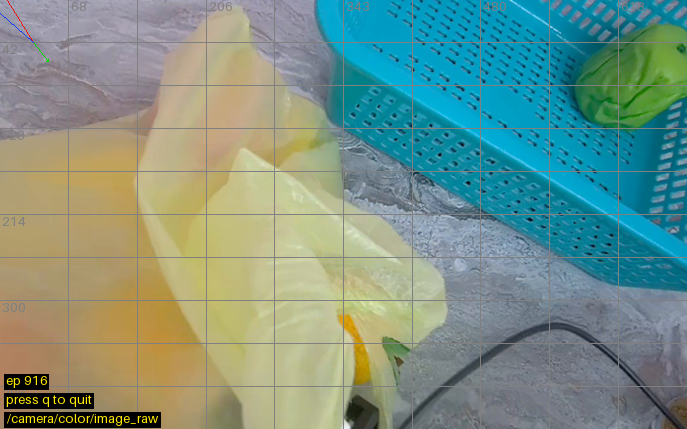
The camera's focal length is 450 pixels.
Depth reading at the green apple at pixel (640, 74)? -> about 40.1cm
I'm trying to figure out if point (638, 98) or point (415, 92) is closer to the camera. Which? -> point (415, 92)
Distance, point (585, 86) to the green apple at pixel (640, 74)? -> about 3.9cm
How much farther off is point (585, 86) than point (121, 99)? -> about 12.7cm
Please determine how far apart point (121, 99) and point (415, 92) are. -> about 19.7cm
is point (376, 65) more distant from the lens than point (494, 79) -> no
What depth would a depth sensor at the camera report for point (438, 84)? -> about 40.4cm
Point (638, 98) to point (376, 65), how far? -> about 26.1cm
